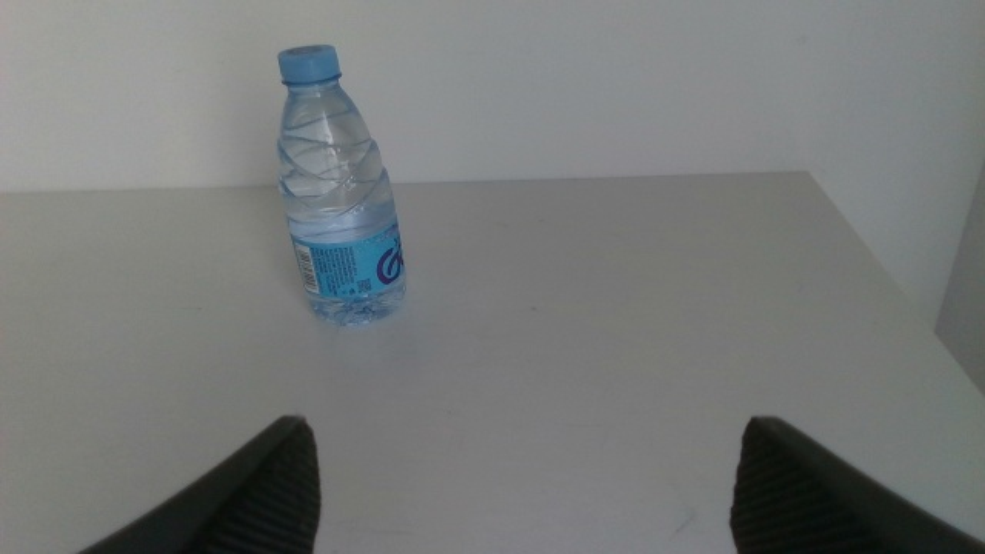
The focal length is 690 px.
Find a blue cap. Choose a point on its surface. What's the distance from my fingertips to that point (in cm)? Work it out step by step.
Where the fingertips would meet: at (525, 468), depth ≈ 11.9 cm
Blue cap: at (310, 62), depth ≈ 36.3 cm
Forward = object depth - fingertip depth = 36.3 - 11.9 = 24.4 cm
Right of the fingertips ≈ -9.7 cm
Down from the fingertips ≈ -14.6 cm
Straight-line distance = √(forward² + right² + down²) = √(24.4² + (-9.7)² + (-14.6)²) = 30.0 cm
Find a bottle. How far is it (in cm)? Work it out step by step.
Pixel: (336, 194)
Opposite edges: (281, 196), (386, 172)
Apparent size = √((386 - 281)² + (196 - 172)²) = 108 px
Actual size ≈ 6.1 cm
Distance from the camera = focal length · actual size / apparent size = 690 · 6.1 / 108 = 39.0 cm
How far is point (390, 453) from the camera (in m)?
0.339
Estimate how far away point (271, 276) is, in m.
0.515
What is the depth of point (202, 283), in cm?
51.1
